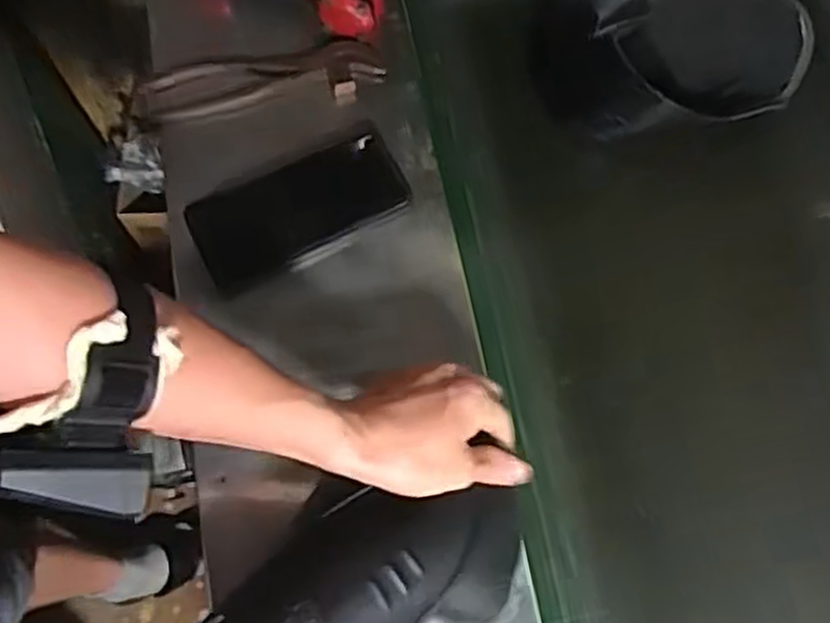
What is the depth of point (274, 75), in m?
0.659
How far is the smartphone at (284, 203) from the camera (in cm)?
63.1
